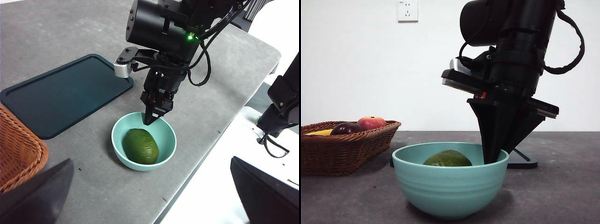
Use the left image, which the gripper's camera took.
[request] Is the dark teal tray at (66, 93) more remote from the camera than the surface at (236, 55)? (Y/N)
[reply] N
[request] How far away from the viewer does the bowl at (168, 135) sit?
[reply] 41.4 centimetres
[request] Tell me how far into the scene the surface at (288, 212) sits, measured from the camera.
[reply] 7.6 centimetres
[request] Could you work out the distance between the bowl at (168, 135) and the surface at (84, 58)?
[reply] 32.9 centimetres
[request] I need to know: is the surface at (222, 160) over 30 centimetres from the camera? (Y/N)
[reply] Y
